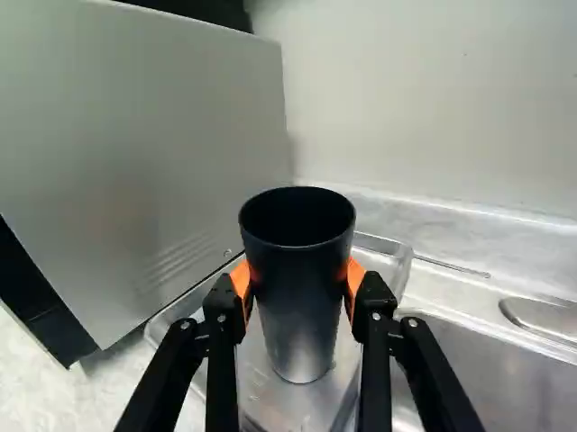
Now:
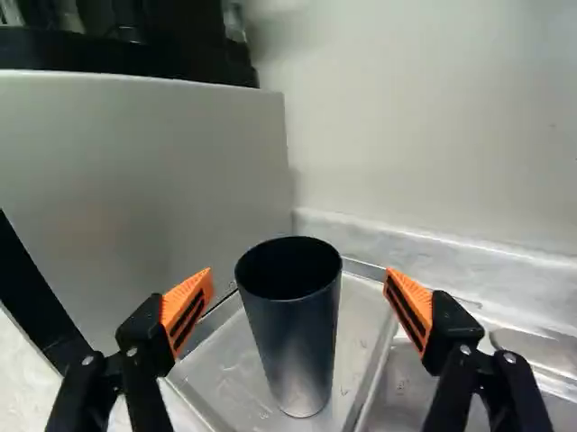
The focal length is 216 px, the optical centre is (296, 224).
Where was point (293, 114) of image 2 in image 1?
[292, 74]
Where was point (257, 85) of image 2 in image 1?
[252, 32]
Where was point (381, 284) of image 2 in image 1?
[381, 254]
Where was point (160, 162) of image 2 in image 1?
[141, 103]
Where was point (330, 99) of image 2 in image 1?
[333, 53]
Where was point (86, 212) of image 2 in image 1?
[54, 152]
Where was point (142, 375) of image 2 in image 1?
on the gripper
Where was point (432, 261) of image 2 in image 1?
[438, 230]
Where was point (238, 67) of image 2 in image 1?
[230, 10]
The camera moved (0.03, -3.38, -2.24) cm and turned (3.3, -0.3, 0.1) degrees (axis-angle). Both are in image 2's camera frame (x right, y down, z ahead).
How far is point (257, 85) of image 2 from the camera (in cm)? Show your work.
In image 1: (252, 32)
Lens distortion: small
Corrected for the turn = (252, 32) rotated by (-3.3, 0.3, -0.1) degrees = (255, 53)
Parallax in y = 53 − 85 = -32 px
Pixels from centre = 53 − 224 = -171 px
Depth = (focal length × move down − pixels from centre × move ahead) / parallax = (216 × (-3.38) − (-171) × (-2.24)) / (-32) = (-730.08 − 383.04) / (-32) = -1113.12 / (-32) = 34.8 cm
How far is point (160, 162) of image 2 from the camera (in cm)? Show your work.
In image 1: (141, 103)
Lens distortion: small
Corrected for the turn = (141, 103) rotated by (-3.3, 0.3, -0.1) degrees = (147, 120)
Parallax in y = 120 − 162 = -42 px
Pixels from centre = 120 − 224 = -104 px
Depth = (focal length × move down − pixels from centre × move ahead) / parallax = (216 × (-3.38) − (-104) × (-2.24)) / (-42) = (-730.08 − 232.96) / (-42) = -963.04 / (-42) = 22.9 cm
